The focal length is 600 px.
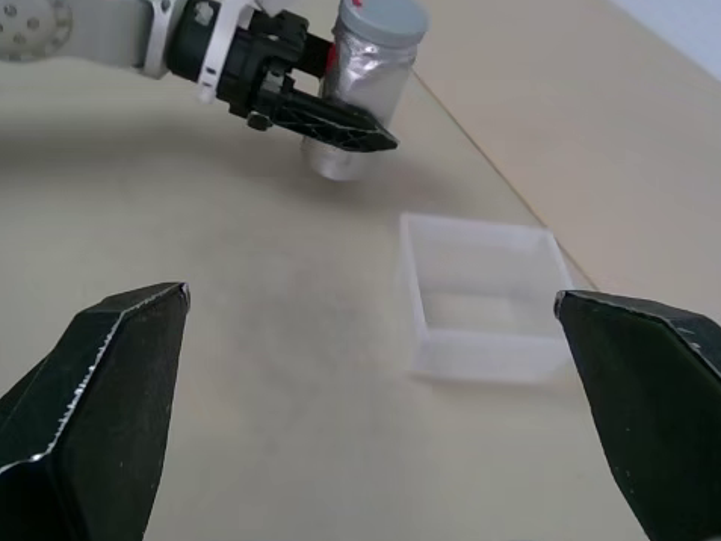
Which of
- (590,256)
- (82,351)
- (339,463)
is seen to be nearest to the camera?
(82,351)

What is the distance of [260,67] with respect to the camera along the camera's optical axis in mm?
319

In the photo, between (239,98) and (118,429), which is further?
(239,98)

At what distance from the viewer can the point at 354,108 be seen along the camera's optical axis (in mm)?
345

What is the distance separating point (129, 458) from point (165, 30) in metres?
0.294

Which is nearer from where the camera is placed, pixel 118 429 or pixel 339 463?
pixel 118 429

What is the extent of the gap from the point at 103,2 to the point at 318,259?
180 millimetres

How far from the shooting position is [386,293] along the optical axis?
352 mm

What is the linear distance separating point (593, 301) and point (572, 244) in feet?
1.112

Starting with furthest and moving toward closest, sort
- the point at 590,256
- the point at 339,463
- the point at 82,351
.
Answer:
the point at 590,256 → the point at 339,463 → the point at 82,351

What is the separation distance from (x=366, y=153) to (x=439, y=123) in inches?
5.69

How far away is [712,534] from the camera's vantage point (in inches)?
2.72

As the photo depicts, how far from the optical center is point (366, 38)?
32.1 centimetres

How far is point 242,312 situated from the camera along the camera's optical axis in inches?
12.50

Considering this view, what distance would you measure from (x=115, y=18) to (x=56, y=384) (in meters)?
0.295

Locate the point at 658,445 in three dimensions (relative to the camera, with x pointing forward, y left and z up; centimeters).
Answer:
(7.8, -3.8, -2.2)

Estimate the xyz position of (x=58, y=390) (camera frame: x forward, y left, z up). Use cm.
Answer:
(6.2, 3.2, -1.3)

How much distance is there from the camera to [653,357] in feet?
0.258

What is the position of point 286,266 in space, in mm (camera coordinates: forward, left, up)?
(346, 43, 2)

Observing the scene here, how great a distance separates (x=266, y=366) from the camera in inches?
11.78

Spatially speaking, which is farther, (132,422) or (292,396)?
(292,396)

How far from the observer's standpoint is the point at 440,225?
1.114 feet
